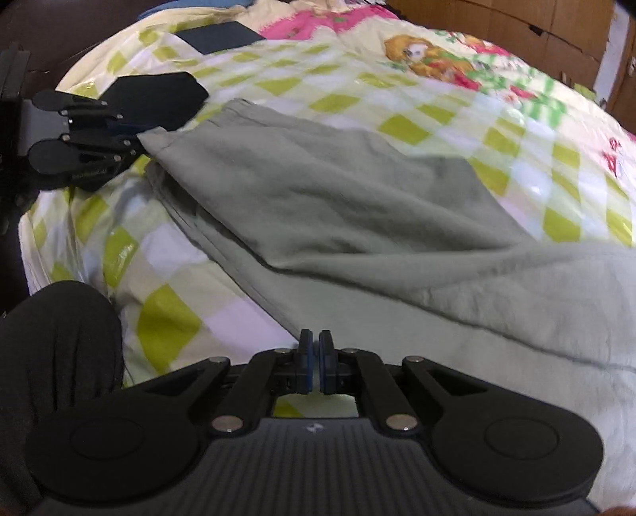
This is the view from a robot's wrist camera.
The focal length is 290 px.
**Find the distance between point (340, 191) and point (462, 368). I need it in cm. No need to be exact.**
15 cm.

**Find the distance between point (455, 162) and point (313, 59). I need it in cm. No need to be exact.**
42 cm.

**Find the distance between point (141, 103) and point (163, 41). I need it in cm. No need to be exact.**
38 cm.

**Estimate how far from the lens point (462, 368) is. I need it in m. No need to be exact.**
0.17 m.

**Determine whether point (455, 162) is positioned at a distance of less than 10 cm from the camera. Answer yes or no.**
No.

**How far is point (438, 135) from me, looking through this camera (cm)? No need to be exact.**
32 cm.

